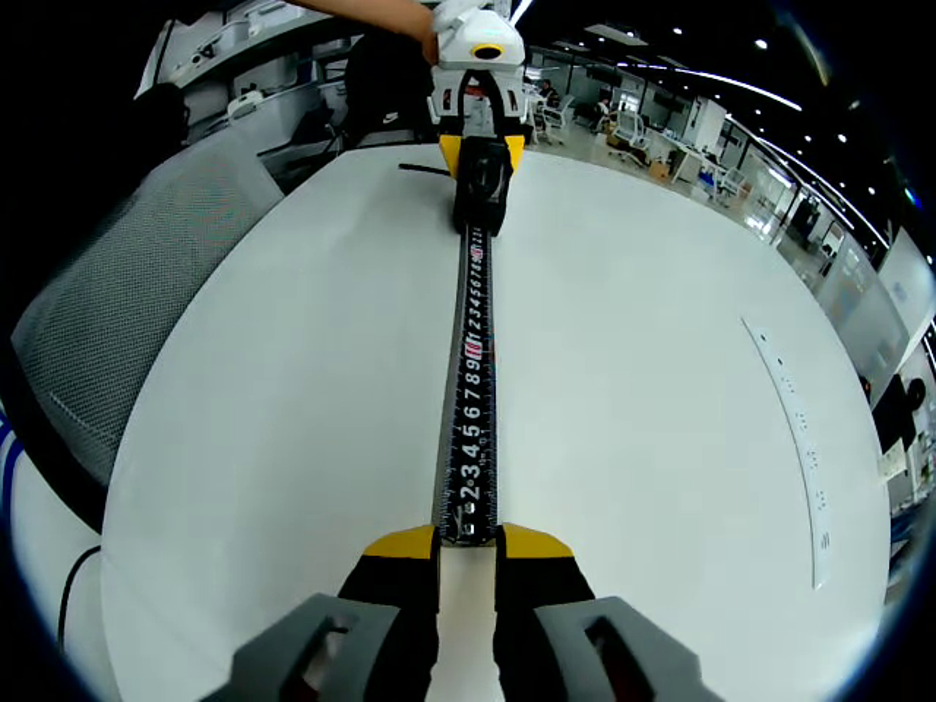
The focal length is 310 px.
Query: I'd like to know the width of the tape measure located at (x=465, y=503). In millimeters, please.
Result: 24 millimeters
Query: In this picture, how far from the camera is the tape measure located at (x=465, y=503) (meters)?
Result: 0.119 meters
